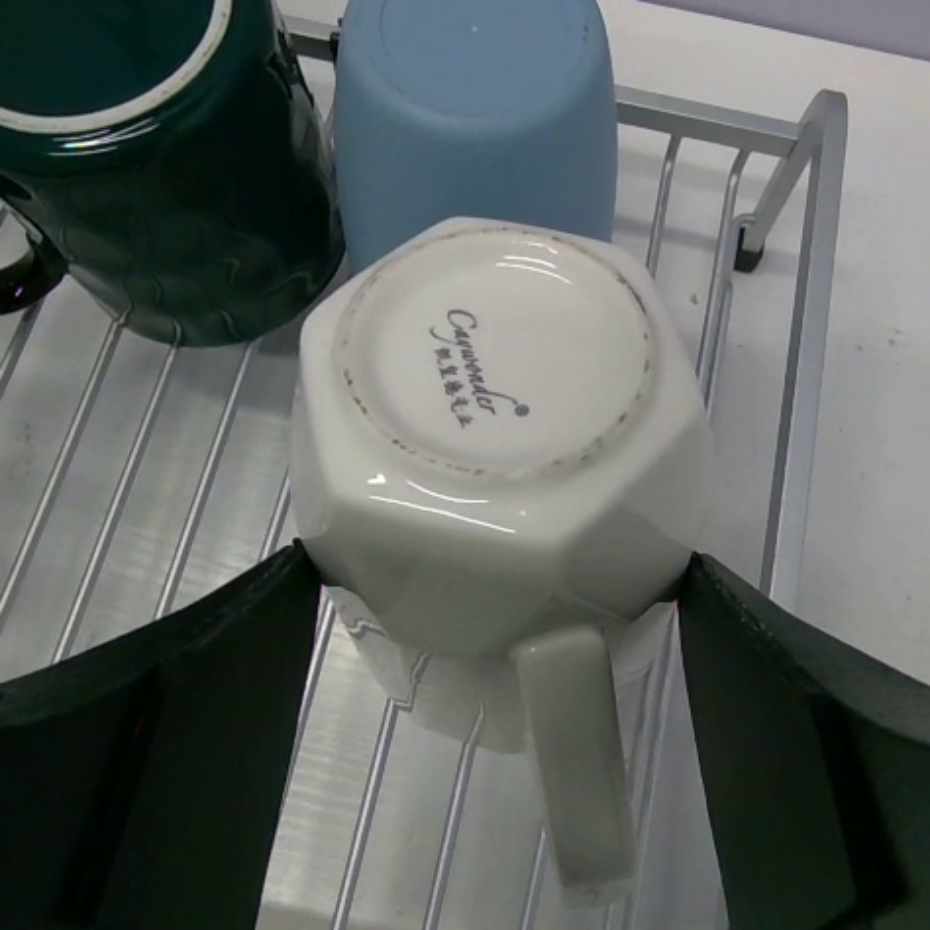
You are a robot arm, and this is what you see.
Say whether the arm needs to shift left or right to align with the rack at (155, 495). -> left
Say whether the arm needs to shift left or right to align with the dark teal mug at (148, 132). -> left
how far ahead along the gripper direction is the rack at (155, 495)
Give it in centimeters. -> 8.5
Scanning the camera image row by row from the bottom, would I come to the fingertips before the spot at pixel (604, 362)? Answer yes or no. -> yes
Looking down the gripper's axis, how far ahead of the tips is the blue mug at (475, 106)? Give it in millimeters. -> 63
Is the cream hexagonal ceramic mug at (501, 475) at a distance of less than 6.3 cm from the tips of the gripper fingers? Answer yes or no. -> yes
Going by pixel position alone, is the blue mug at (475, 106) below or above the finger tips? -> above
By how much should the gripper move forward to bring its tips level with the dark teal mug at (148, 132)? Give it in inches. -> 3.1
